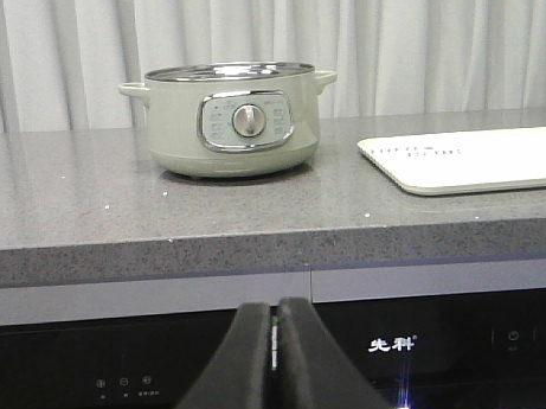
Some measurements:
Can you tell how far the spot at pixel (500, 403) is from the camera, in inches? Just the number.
25.5
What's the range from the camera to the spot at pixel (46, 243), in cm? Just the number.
58.0
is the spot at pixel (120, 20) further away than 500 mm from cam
yep
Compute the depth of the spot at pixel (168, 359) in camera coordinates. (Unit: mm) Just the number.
628
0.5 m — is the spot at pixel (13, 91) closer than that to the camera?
nope
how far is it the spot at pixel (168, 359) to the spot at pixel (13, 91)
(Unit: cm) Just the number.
77.4
